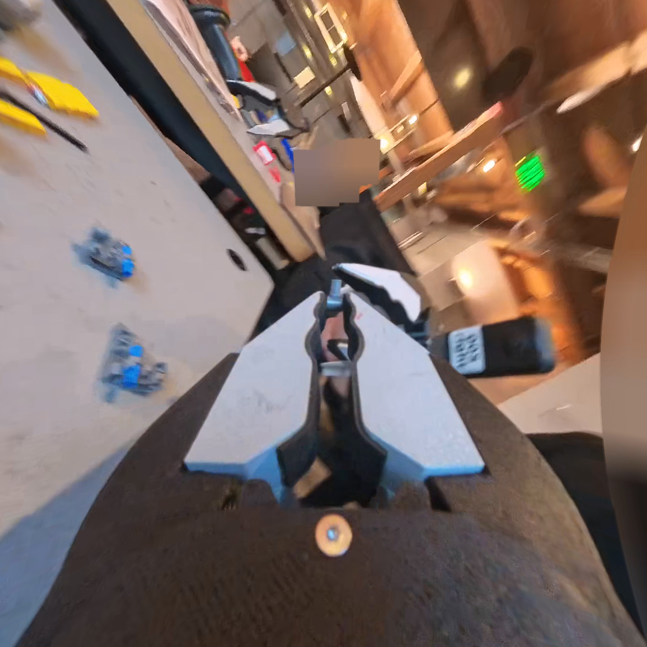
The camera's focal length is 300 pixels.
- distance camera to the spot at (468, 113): 11 ft
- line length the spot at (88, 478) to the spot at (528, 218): 16 ft
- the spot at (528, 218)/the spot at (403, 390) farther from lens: the spot at (528, 218)
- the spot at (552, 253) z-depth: 12 ft
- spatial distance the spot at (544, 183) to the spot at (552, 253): 3 ft
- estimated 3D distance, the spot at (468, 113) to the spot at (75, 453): 15 ft
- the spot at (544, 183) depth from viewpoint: 11 ft
